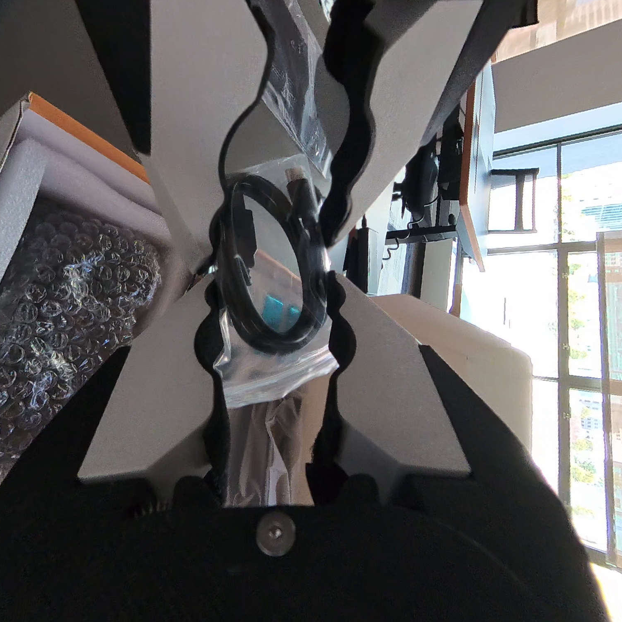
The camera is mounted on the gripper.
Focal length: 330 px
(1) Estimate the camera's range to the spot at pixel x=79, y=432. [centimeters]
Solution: That's 6.6 cm.
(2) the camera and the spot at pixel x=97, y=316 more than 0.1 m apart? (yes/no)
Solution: yes
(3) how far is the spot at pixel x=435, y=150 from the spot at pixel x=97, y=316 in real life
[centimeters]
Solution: That's roughly 243.8 cm.
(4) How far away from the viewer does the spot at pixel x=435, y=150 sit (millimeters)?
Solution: 2190 mm or so.
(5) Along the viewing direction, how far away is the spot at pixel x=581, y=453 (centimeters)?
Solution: About 282.3 cm.
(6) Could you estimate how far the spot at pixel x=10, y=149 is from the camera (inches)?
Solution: That's 5.6 in.
